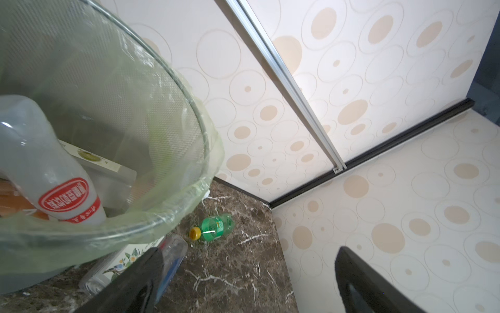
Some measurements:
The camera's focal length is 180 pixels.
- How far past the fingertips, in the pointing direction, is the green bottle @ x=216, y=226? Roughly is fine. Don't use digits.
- Thirty centimetres.
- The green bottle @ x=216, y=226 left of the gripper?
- Yep.
